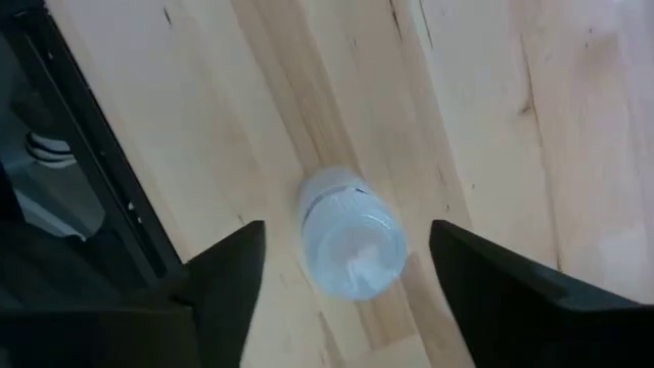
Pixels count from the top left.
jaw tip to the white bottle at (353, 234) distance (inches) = 0.1
